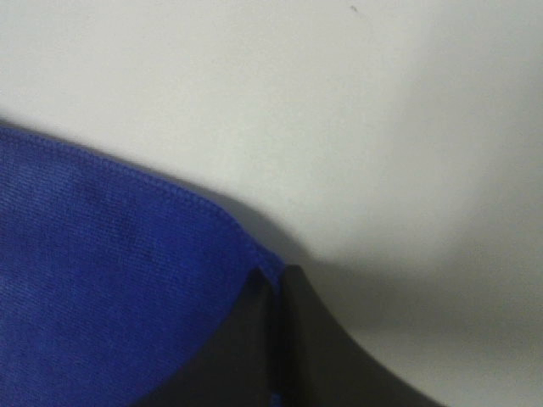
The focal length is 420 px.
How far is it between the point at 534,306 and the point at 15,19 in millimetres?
178

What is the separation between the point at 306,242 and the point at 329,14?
6.3 cm

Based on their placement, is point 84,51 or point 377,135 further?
point 84,51

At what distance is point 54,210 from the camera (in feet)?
0.434

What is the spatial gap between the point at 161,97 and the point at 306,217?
0.058m

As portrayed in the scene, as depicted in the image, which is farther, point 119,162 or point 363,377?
point 119,162

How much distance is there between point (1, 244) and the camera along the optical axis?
0.137 meters

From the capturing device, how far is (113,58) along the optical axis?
134mm

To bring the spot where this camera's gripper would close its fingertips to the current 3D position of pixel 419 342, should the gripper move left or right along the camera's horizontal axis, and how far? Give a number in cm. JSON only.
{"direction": "right", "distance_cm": 4.0}

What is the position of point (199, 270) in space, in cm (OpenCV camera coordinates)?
(-2.1, 2.4, 12.5)

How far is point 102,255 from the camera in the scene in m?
0.131

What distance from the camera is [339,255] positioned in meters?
0.121

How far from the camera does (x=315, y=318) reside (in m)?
0.088

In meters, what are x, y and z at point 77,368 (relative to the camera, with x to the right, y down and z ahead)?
(-0.063, 0.058, 0.138)

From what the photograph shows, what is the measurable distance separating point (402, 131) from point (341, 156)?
0.017 metres

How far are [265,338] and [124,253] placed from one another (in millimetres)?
60

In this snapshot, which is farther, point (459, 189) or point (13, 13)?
point (13, 13)

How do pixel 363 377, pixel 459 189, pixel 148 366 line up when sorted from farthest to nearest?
pixel 148 366, pixel 459 189, pixel 363 377

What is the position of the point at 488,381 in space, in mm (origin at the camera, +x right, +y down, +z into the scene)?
(57, 51, 113)

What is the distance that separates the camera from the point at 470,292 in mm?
112

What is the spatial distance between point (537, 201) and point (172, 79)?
10.5 centimetres

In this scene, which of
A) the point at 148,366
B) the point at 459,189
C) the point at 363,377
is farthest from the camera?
the point at 148,366

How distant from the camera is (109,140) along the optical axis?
5.42 inches

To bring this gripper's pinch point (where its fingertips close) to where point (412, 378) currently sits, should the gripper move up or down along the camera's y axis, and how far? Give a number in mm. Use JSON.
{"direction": "down", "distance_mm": 21}

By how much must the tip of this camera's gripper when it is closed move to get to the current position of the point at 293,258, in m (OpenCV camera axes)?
(0.006, -0.011, 0.004)

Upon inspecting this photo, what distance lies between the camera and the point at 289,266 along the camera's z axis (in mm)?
117

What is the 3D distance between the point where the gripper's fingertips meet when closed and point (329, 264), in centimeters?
1.9
